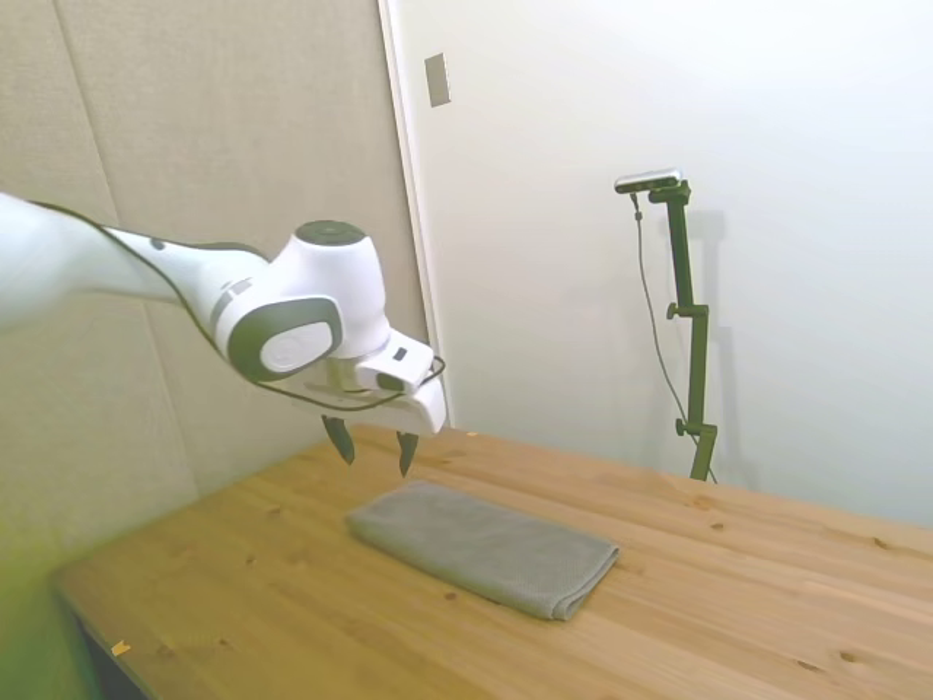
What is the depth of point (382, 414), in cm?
67.0
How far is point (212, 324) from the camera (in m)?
0.530
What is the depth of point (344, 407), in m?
0.685
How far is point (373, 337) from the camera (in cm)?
60.4
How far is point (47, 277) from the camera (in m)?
0.395
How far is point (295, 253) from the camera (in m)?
0.531
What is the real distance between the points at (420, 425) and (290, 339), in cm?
19.9
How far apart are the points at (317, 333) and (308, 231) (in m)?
0.098
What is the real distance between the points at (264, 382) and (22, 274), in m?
0.211
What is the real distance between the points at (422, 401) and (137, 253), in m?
0.309
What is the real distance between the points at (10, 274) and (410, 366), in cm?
34.9
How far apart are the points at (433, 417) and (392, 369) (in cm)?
7.7
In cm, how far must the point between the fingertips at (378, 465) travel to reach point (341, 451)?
5.3
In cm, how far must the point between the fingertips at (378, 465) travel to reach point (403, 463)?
5.7
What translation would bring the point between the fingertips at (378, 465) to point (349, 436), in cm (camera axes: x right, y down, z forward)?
-3.6, -4.2, -1.6
